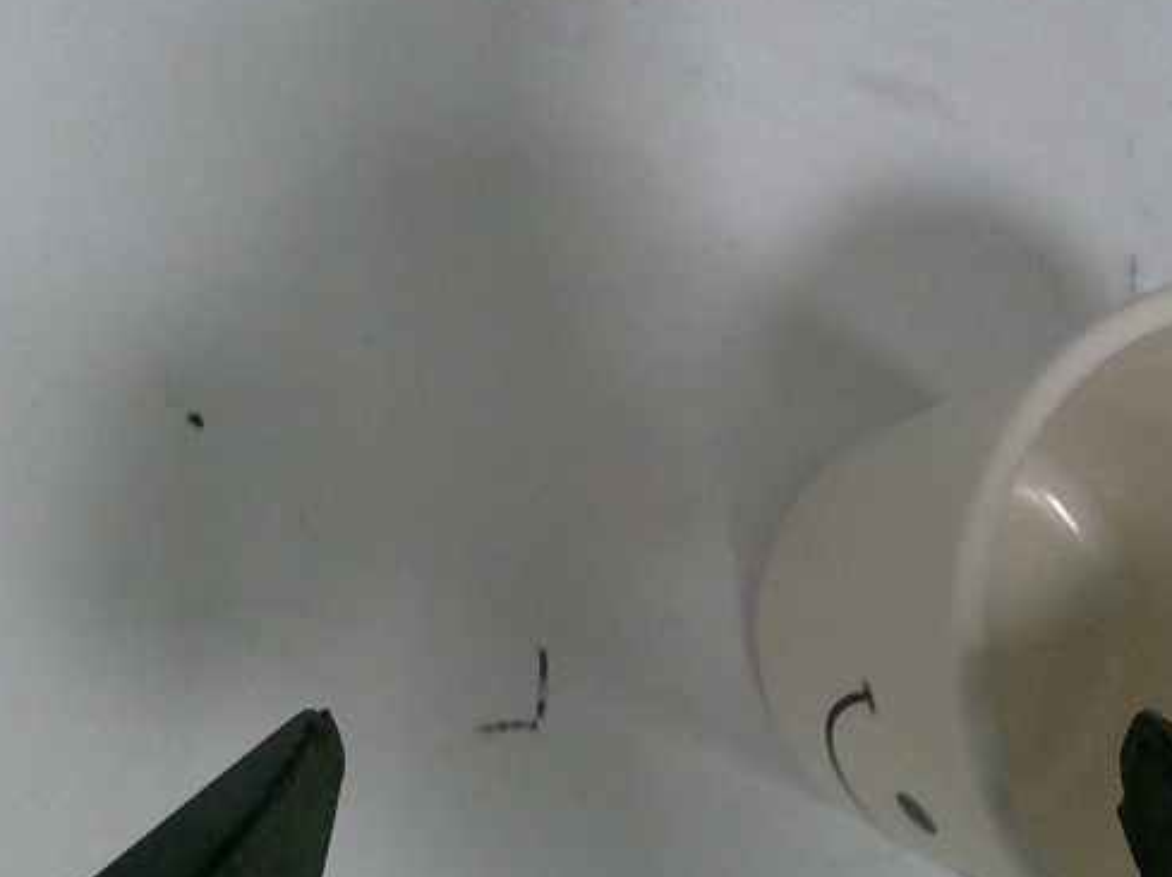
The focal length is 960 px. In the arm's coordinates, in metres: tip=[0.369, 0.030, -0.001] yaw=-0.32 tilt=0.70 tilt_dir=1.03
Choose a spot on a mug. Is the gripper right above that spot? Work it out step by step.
Mug: pixel (1058, 624)
Spot straight below the gripper: (581, 693)
Offset right in the image ≈ 0.103 m
Offset up in the image ≈ 0.016 m
Image right, in the arm's axes = (cos(yaw), sin(yaw)) = (cos(-0.32), sin(-0.32)) = (0.949, -0.315)
Image up, in the arm's axes = (-sin(yaw), cos(yaw)) = (0.315, 0.949)
Move = offset right · image right + offset up · image up = 0.103 · (0.949, -0.315) + 0.016 · (0.315, 0.949) = (0.103, -0.017) m
New position = tip + move = (0.369, 0.030) + (0.103, -0.017) = (0.472, 0.013) m
Length of the move = √(0.103² + (-0.017)²) = 0.104 m
Lined up (within 0.02 m)? 0.104 ≥ 0.02, so no
